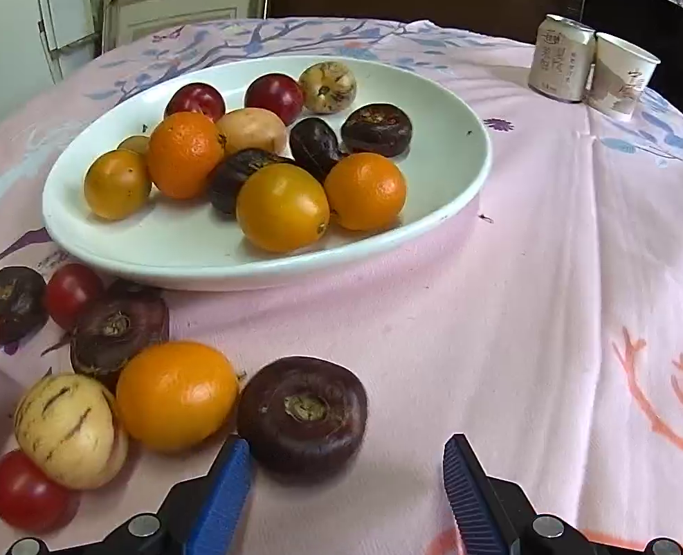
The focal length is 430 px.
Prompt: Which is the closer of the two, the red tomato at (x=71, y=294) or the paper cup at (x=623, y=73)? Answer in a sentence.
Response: The red tomato is closer to the camera.

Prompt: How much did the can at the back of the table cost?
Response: The photo doesn't show what the can cost, so I can't tell.

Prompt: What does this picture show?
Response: A gripper with blue-padded fingers reaches over a pink patterned tablecloth with assorted round produce on it and on a large pale plate, with a can and a paper cup in the background.

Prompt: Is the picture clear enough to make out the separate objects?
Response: Yes, the objects are easy to tell apart, though the image is a little soft.

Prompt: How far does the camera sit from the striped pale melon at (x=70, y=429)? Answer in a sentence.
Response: The depth is 3.9 inches.

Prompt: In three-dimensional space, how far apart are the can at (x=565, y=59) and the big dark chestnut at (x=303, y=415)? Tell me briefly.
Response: Roughly 17.1 inches.

